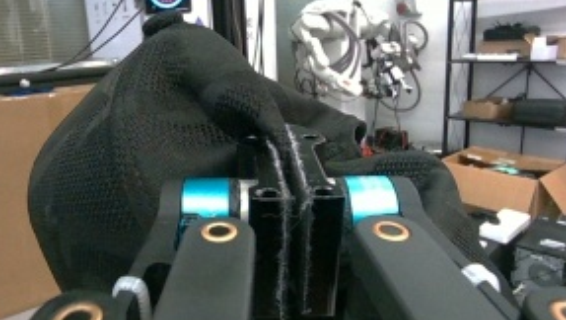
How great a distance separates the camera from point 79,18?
2.272 m

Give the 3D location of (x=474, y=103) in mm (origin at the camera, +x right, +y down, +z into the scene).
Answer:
(1239, -373, 2951)

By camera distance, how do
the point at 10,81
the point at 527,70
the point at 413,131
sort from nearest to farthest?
the point at 10,81, the point at 527,70, the point at 413,131

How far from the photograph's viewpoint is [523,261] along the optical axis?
5.043ft

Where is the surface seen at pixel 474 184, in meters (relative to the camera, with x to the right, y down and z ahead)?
(1.010, 0.128, 2.430)

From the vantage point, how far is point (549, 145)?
9.360 ft

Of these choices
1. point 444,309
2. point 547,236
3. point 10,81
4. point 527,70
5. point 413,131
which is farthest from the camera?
point 413,131

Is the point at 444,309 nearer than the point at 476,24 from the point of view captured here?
Yes

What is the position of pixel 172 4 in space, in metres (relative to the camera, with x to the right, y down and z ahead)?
(-0.291, -0.407, 1.082)

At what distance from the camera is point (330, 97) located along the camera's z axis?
118.75 inches

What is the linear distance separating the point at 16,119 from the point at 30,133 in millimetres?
75

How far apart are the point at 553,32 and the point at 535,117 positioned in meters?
0.532

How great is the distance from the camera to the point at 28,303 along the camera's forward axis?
1.733m

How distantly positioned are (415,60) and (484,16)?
50.0cm

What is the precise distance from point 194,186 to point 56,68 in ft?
3.719

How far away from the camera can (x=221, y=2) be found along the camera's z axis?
4.092 feet

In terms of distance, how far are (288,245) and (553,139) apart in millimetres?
3200

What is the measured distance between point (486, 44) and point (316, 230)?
124.72 inches

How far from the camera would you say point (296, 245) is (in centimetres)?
8.8

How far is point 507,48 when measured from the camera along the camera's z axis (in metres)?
2.718

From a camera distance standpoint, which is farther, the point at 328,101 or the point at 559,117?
the point at 328,101

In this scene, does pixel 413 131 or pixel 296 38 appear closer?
pixel 296 38

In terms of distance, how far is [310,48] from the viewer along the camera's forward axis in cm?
272.6
